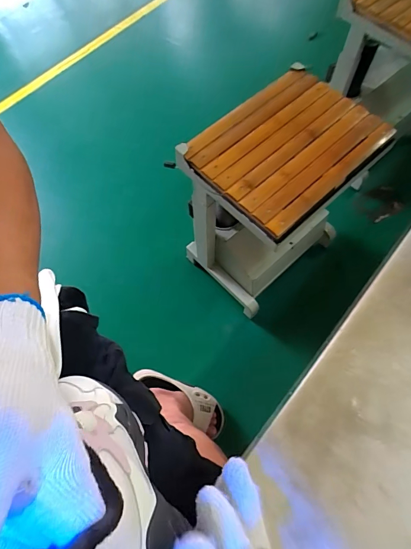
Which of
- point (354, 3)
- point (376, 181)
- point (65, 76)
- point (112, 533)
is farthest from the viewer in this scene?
point (65, 76)

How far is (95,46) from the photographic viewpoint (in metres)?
1.772

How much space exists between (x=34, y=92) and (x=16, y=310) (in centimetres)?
192.5

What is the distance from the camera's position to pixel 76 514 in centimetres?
17.1

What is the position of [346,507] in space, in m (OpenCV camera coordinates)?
(0.102, 0.167, 0.259)

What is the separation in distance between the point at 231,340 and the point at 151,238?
99.5cm

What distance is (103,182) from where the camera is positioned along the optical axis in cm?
193.6

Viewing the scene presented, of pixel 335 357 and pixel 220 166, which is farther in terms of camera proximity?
pixel 220 166

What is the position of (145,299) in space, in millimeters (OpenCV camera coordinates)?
(-259, 106, 1551)

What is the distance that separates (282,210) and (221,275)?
422 mm

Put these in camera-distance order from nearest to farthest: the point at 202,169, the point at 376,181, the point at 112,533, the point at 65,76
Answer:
the point at 112,533
the point at 202,169
the point at 376,181
the point at 65,76

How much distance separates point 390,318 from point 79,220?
72.43 inches

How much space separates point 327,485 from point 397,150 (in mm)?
1393

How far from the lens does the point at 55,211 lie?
190.1 cm

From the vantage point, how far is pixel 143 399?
1.397 ft

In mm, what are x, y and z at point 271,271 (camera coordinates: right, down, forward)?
(185, -9, 1011)

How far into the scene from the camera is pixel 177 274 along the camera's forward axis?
136.0cm

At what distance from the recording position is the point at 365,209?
1.242 meters

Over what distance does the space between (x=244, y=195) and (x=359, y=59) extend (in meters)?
0.706

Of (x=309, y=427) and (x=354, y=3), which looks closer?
(x=309, y=427)

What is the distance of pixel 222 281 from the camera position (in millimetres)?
1089

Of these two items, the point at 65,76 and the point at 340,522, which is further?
the point at 65,76

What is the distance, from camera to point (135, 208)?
191.9 cm
